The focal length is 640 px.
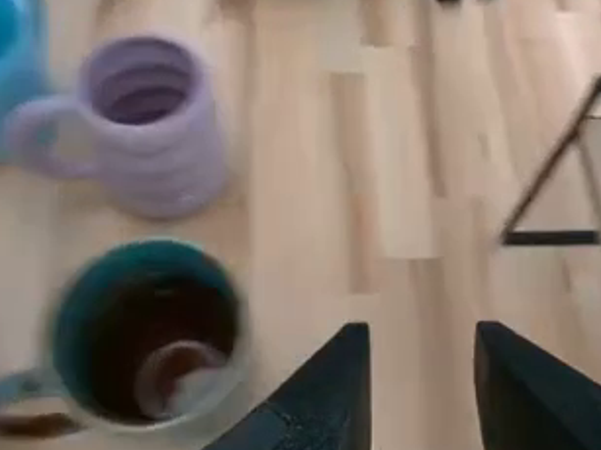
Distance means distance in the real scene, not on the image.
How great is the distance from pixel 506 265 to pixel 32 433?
1.049 feet

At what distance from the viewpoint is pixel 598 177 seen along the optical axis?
0.32m

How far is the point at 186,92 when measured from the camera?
1.407 feet

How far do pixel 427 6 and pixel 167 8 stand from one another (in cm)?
23.3

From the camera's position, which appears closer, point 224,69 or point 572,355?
point 572,355

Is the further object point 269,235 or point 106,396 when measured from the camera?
point 269,235

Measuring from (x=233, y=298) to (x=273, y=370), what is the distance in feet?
0.34

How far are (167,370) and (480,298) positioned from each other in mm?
217

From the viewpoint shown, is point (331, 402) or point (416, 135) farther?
point (416, 135)

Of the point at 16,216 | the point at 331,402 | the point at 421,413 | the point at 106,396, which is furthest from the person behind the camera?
the point at 16,216

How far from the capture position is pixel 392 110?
521 mm

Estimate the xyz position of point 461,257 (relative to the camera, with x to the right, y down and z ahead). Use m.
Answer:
(0.118, 0.024, 0.456)

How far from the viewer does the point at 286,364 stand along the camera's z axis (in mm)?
419

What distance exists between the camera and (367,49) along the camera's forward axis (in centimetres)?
55.3

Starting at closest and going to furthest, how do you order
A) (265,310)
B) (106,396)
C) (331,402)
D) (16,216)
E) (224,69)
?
(331,402)
(106,396)
(265,310)
(16,216)
(224,69)

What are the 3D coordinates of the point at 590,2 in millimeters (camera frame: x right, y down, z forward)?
(278, -213, 583)

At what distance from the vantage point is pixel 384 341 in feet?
1.40

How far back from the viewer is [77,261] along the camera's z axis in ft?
1.50

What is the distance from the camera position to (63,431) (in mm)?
375

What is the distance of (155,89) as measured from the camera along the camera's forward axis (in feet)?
1.43

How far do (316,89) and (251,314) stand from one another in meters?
0.20

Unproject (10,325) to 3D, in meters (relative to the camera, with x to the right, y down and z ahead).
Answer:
(-0.187, 0.066, 0.434)

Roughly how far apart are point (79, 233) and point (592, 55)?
1.495 feet
